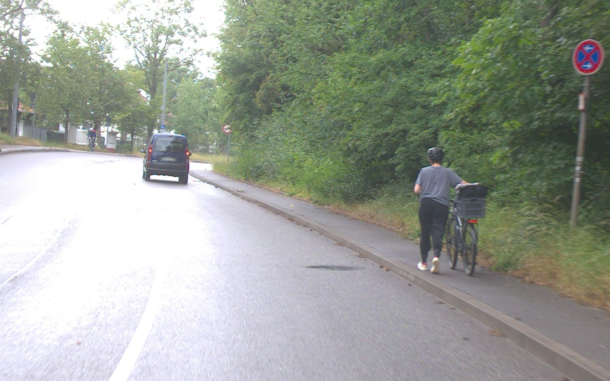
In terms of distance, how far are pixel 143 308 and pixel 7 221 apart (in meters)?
12.9

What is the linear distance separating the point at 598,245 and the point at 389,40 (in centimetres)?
1458

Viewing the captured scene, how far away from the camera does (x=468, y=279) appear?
55.2ft

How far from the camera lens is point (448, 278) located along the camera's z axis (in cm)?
1718

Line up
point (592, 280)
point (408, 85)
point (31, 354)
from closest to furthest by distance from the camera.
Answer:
point (31, 354)
point (592, 280)
point (408, 85)

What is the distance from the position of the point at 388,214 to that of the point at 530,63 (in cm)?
1249

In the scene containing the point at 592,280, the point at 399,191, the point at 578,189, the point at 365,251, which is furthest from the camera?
the point at 399,191

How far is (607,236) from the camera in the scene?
15.7 meters

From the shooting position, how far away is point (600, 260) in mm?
14640

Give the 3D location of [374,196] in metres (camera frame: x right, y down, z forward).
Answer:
(1.75, 0.15, 35.81)

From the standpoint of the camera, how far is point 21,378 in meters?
9.83

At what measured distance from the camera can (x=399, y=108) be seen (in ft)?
90.6

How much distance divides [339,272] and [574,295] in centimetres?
466

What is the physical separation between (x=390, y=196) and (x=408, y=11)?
4.70 m

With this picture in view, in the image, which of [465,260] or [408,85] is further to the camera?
[408,85]

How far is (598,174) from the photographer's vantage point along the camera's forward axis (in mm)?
18235

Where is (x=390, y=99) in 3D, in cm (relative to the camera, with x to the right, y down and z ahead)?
(168, -178, 2794)

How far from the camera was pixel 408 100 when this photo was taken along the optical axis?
28.5 m

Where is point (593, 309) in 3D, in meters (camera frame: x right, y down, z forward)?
(2.81, 1.15, 13.81)

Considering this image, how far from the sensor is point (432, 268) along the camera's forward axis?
1834cm

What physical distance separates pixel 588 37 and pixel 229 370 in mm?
8220

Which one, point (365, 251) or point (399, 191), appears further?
point (399, 191)

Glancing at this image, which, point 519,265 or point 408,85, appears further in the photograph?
point 408,85
